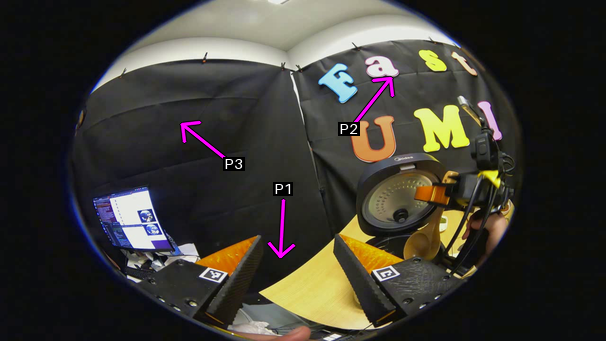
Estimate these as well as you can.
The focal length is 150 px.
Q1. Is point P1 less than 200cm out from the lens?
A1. Yes.

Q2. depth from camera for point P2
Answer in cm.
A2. It's about 65.4cm away.

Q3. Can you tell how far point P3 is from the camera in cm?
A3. About 52.2cm.

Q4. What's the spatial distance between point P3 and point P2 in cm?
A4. Roughly 121.2cm.

